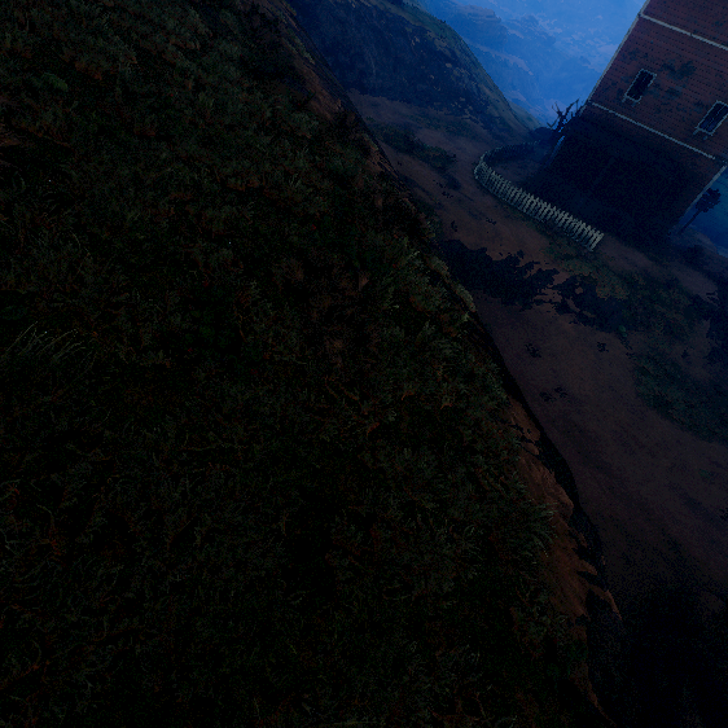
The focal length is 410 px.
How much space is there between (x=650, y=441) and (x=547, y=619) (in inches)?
538

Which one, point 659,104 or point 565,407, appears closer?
point 565,407

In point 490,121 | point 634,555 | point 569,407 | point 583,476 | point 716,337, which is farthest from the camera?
point 490,121

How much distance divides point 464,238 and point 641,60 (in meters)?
14.8

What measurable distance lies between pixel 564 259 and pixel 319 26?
78.2 ft

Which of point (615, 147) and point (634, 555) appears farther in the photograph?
point (615, 147)

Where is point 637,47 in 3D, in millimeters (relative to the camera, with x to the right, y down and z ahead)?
(14228, -16473, 21071)

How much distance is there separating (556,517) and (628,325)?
18.5 metres

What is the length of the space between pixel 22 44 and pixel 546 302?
59.1 feet

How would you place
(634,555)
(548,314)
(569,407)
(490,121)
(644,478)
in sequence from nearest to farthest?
(634,555), (644,478), (569,407), (548,314), (490,121)

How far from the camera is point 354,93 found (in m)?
29.1

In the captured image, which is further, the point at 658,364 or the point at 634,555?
the point at 658,364

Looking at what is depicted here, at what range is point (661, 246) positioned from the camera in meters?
25.3

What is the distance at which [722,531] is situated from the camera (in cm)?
1239

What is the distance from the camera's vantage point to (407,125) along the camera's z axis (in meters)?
28.6

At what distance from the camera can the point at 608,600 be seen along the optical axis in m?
4.49

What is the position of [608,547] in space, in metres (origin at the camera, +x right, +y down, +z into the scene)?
(6.20, 4.63, 10.68)

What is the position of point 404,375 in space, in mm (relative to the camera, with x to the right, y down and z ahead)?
(444, 111, 4499)

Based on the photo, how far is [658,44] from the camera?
20.7 meters

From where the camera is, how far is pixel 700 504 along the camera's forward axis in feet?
42.5

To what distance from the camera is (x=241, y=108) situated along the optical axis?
6.42 m

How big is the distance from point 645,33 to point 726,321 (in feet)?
51.4

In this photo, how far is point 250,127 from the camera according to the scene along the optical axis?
6068mm
